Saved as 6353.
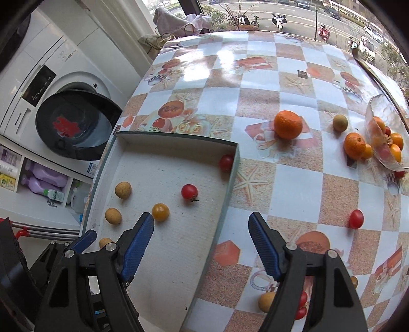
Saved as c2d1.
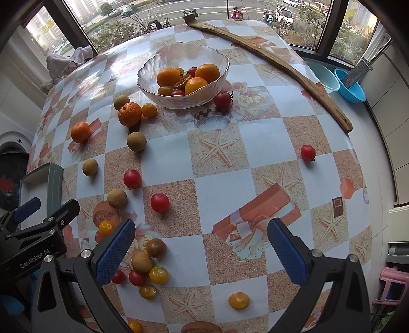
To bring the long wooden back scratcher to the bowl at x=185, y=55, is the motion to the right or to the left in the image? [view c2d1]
Left.
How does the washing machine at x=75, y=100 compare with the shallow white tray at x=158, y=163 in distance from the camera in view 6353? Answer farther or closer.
Farther.
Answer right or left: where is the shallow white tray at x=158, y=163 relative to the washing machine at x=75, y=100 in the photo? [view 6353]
Right.
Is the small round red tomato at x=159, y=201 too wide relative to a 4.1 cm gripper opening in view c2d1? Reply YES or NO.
NO.
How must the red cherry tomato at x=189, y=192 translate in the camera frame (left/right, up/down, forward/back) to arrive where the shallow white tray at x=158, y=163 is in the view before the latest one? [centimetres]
5.0 cm to the left, 3.7 cm up and 4.6 cm forward.
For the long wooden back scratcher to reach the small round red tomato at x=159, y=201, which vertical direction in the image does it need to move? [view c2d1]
Down.
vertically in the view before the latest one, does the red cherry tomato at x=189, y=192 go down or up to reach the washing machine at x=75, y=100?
Up.
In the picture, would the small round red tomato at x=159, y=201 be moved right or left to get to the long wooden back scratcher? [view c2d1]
Right.
